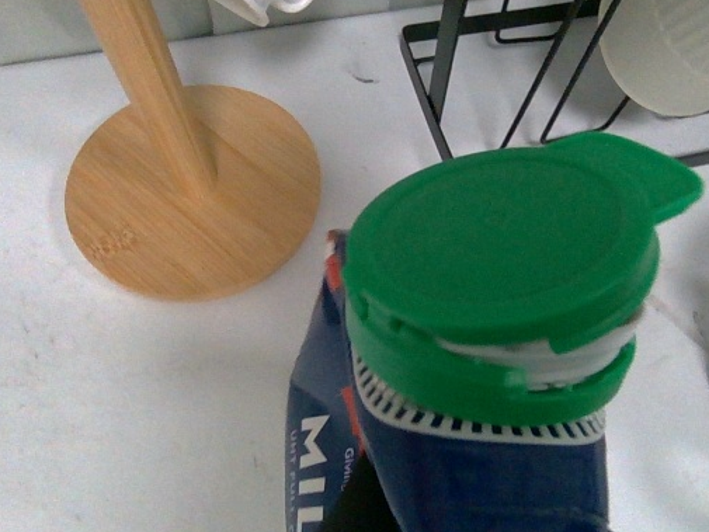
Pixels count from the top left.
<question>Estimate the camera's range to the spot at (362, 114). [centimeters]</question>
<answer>32</answer>
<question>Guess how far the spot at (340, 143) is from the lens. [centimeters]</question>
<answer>32</answer>
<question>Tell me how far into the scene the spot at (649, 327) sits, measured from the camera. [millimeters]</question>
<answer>274</answer>
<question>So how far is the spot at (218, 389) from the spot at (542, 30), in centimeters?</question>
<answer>29</answer>
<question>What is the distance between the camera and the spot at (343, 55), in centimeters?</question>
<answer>34</answer>
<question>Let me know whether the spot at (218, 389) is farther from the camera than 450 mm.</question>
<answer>No.</answer>
